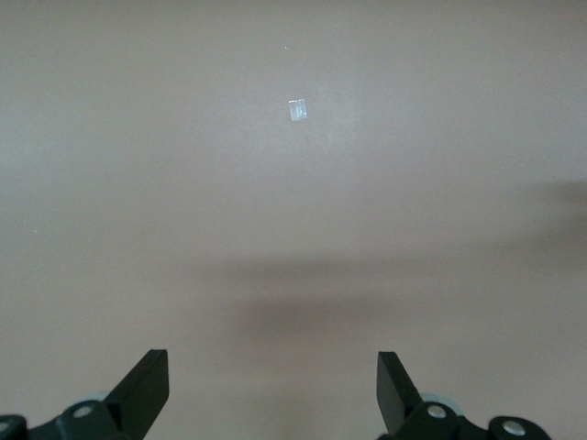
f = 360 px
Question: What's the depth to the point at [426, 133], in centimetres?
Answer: 55 cm or so.

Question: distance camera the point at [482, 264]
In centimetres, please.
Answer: The point at [482, 264] sits about 58 cm away.

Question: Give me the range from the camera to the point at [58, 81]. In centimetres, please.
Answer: Roughly 56 cm.

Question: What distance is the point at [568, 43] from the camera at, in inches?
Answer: 21 in or so.

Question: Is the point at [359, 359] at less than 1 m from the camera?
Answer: yep

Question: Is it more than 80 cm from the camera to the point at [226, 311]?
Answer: nope

